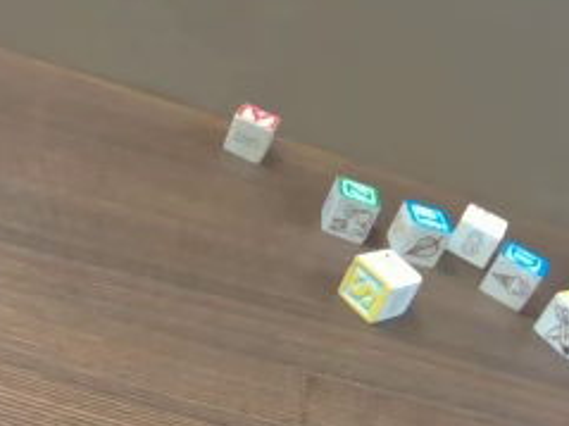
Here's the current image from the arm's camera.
Distance of the pale bird-marked cube seen at <379, 286> from the lens, in centimetres?
43.6 centimetres

Measure the width of the pale bird-marked cube seen at <379, 286> from the image. I need it in centimetres.
3.9 centimetres

